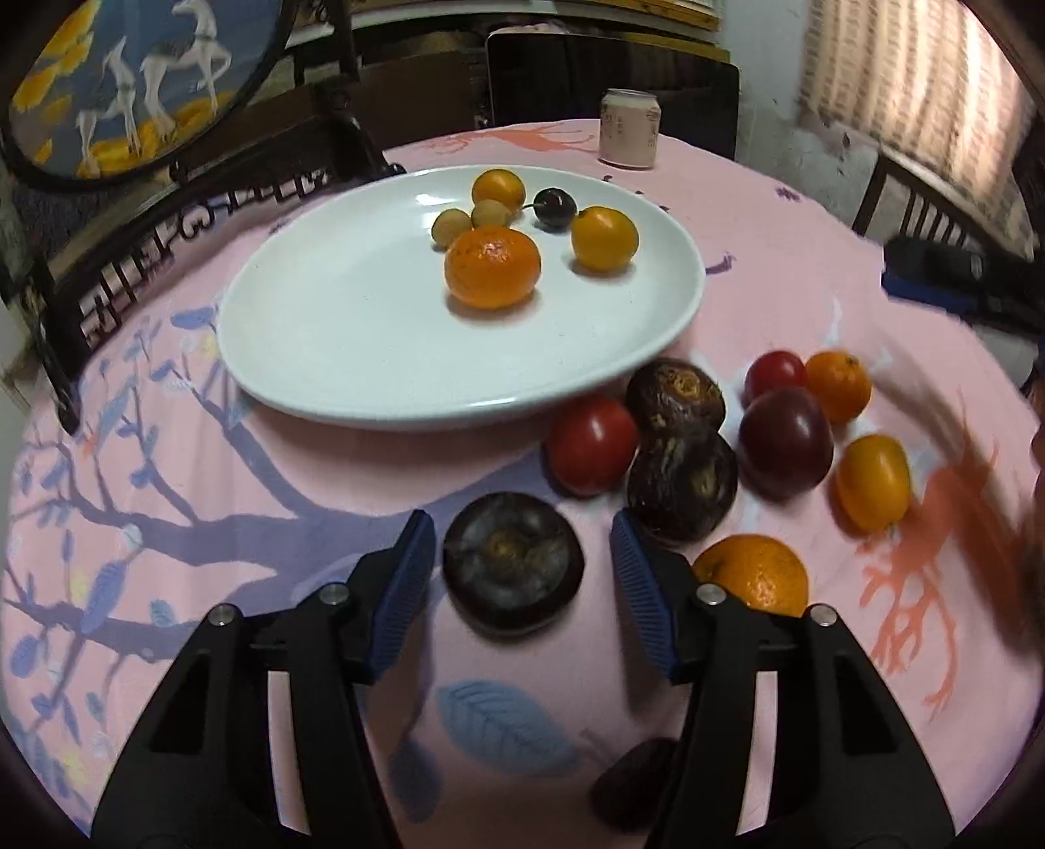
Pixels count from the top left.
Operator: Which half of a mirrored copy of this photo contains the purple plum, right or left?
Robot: left
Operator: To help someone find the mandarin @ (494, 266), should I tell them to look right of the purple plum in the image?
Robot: no
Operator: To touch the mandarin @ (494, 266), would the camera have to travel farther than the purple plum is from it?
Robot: yes
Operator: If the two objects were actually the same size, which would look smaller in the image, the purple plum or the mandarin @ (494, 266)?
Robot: the mandarin
